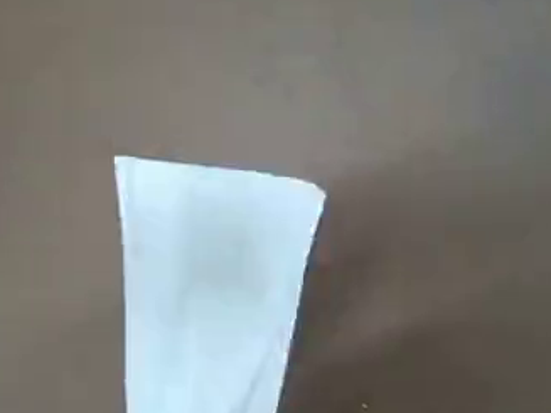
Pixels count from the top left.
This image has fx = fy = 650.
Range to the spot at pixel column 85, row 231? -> About 29.2 cm from the camera.
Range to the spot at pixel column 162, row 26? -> About 28.3 cm from the camera.
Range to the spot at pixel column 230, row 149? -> About 28.3 cm from the camera.
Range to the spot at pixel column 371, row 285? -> About 28.0 cm from the camera.
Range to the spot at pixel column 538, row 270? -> About 27.3 cm from the camera.
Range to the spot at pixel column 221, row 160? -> About 28.4 cm from the camera.
